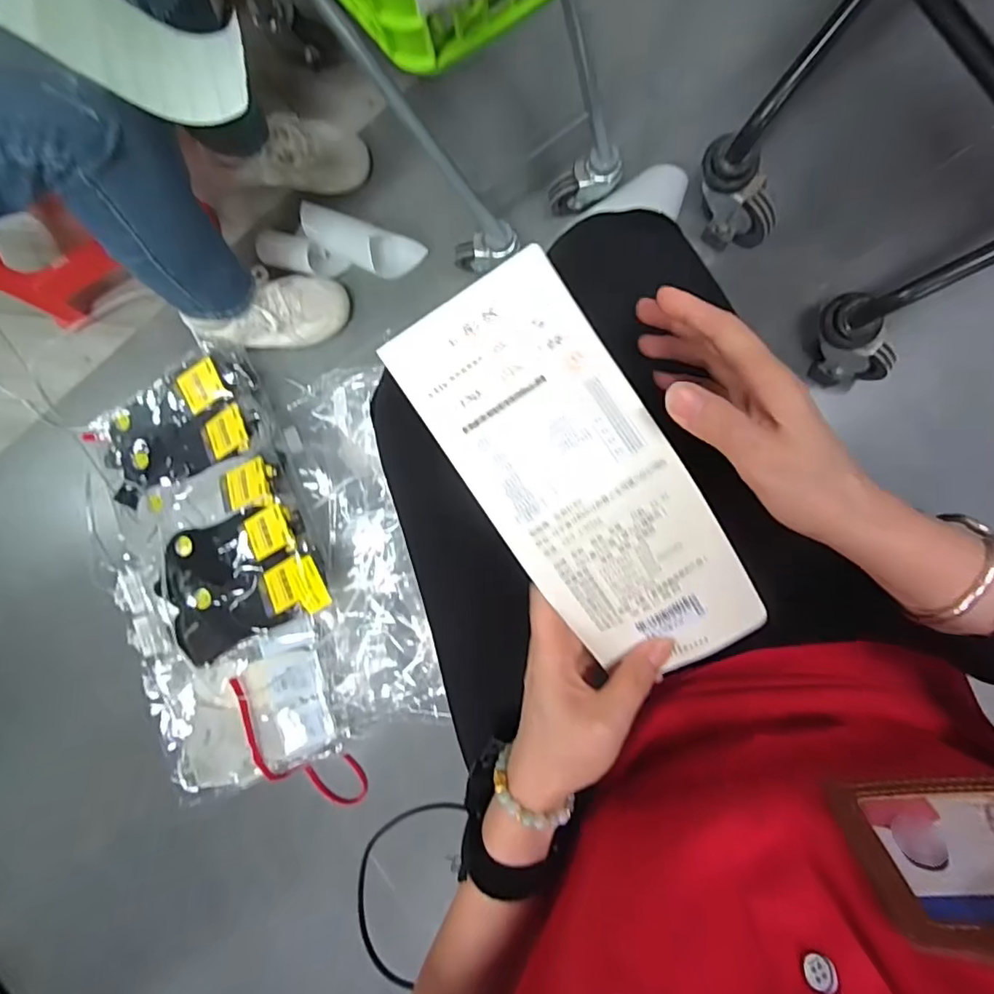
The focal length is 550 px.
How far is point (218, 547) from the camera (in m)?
0.753
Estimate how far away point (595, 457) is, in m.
0.259
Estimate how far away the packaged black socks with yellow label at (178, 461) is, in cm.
82.7
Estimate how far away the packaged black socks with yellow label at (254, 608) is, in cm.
75.8
